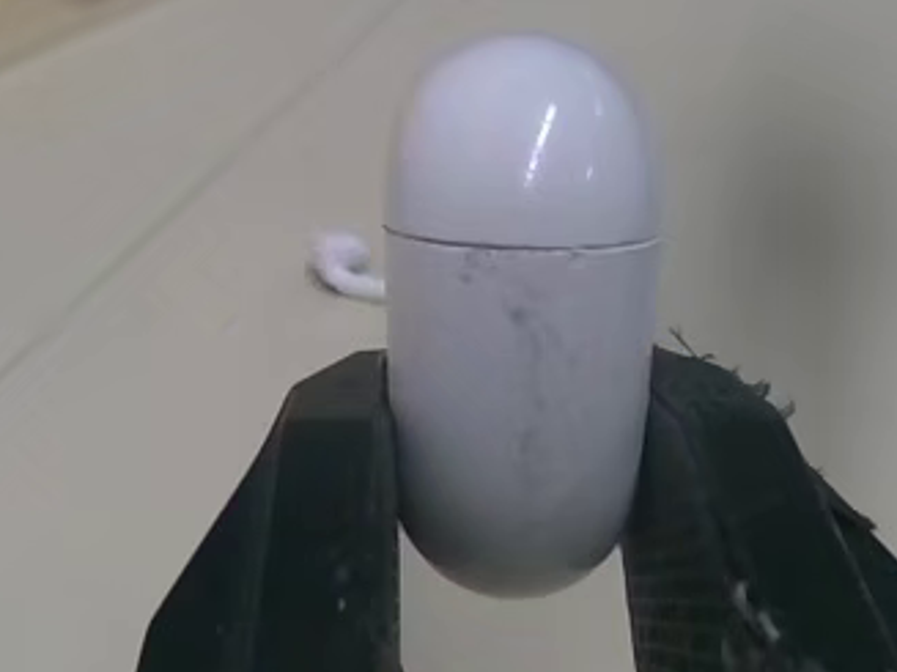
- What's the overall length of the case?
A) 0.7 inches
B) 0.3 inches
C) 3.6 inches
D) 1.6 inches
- D) 1.6 inches
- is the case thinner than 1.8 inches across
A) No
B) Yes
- B) Yes
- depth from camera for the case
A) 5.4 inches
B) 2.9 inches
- B) 2.9 inches
